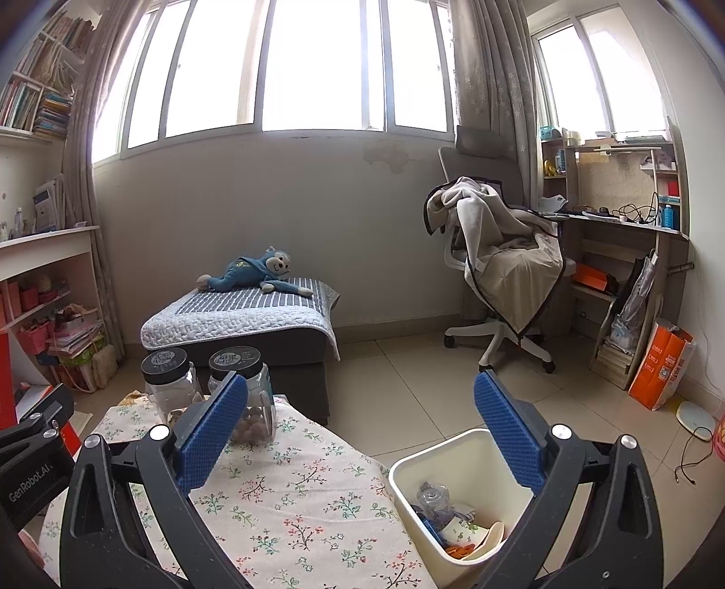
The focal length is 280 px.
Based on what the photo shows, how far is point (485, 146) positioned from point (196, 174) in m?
1.43

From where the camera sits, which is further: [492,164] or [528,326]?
[492,164]

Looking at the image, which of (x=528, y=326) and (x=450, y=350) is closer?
(x=528, y=326)

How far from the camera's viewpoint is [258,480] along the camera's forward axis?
0.34m

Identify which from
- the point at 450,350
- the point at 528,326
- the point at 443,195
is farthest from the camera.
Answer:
the point at 450,350

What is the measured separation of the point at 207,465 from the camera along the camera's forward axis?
7.0 cm

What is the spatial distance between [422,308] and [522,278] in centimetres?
69.2

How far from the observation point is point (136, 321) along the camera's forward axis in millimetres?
1096

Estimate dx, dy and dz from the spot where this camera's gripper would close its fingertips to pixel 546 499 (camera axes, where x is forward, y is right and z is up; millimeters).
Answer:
(-88, 42, -11)

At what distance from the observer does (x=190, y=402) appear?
0.37 m

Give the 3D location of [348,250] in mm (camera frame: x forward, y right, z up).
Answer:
(1304, -68, 217)

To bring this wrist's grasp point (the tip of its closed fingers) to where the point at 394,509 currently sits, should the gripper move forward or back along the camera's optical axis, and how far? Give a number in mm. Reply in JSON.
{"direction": "forward", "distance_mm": 178}

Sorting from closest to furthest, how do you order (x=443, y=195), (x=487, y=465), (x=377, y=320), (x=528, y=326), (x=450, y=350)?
(x=487, y=465) < (x=528, y=326) < (x=443, y=195) < (x=450, y=350) < (x=377, y=320)

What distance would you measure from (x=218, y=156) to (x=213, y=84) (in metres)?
0.44

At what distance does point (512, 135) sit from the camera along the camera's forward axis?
120.6 centimetres

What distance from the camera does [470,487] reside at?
0.45 metres

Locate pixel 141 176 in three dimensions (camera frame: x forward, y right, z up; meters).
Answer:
(0.934, -1.067, 0.575)

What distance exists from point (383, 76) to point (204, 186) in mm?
1040

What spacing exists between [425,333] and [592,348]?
1008 millimetres

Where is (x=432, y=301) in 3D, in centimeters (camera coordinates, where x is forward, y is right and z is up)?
(149.3, 38.0, -3.0)

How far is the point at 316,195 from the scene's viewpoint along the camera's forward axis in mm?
1201

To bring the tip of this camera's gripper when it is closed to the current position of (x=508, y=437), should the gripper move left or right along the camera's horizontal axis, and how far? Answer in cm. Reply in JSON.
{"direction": "right", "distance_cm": 5.0}

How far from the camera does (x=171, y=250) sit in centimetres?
107.8

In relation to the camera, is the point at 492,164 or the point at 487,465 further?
the point at 492,164

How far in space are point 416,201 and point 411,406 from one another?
952 mm

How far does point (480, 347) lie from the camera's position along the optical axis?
130.2 centimetres

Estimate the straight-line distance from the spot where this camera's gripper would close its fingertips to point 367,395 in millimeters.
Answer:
919
